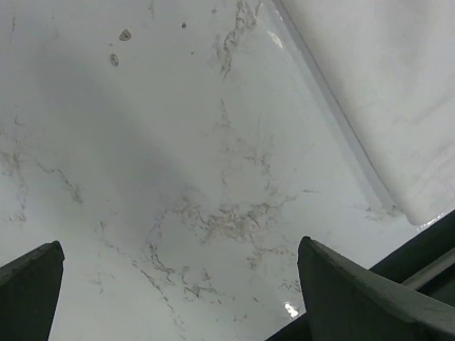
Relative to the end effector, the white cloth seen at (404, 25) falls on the right.
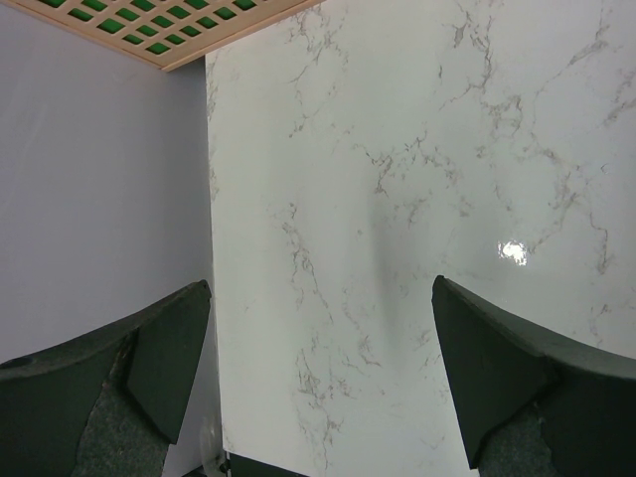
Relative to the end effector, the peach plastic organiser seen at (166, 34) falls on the left.
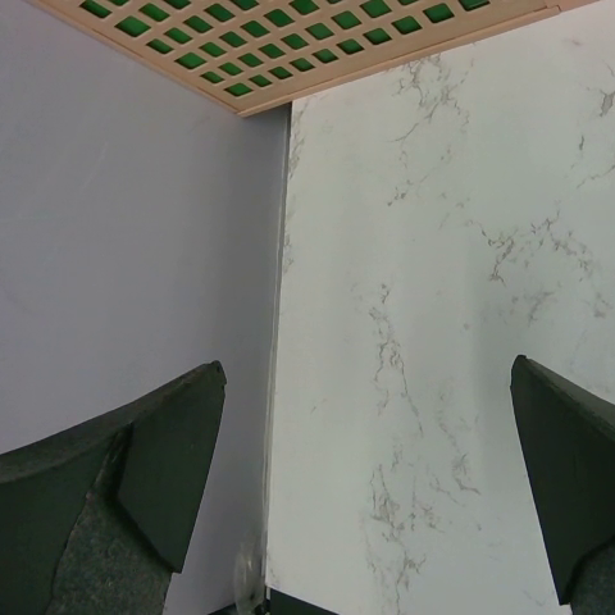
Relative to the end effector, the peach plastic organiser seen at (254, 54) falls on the left.
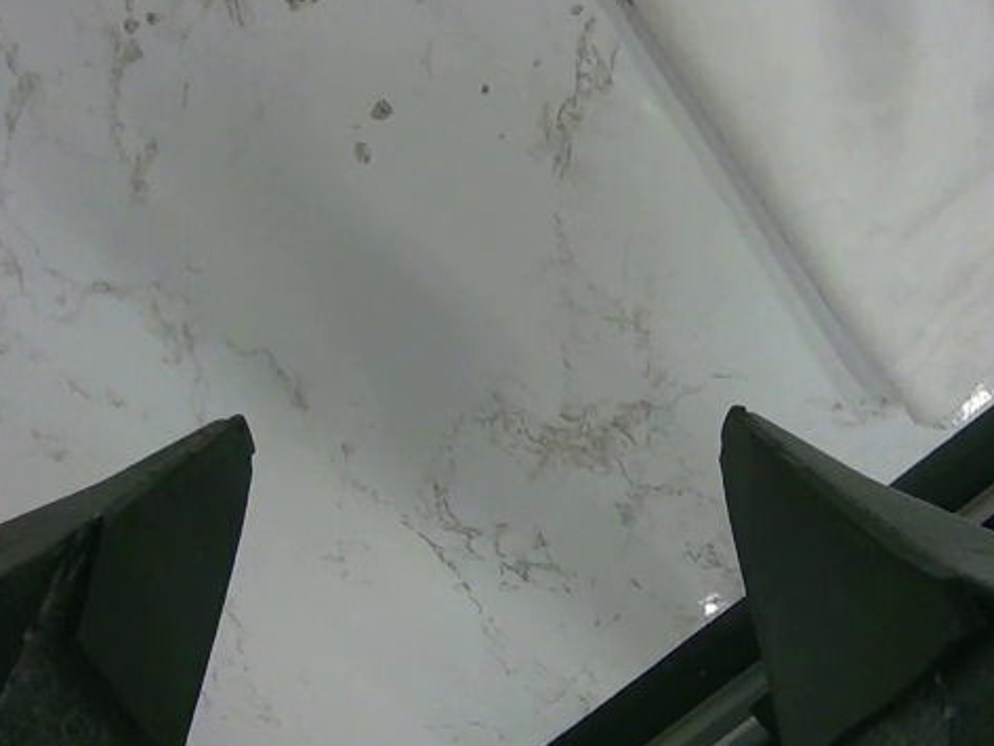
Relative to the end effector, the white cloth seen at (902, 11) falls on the right.
